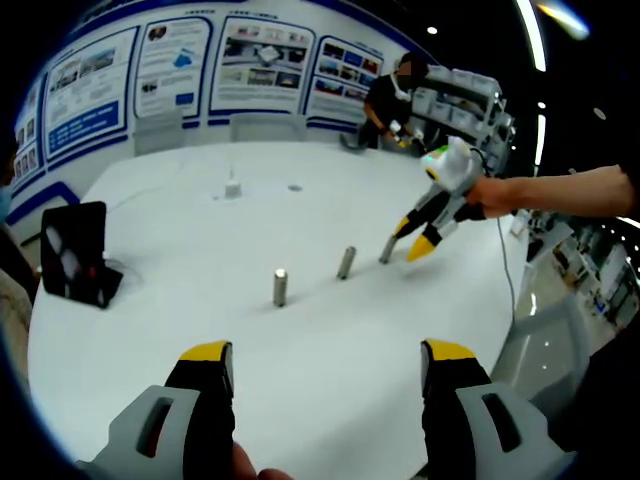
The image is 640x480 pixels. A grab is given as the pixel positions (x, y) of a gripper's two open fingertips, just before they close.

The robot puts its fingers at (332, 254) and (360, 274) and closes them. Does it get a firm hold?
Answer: Yes

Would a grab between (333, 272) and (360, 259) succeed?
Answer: Yes

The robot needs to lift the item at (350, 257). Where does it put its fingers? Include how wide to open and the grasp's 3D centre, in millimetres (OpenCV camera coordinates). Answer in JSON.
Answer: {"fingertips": [[334, 260], [358, 268]], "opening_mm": 37, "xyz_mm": [34, 28, 310]}

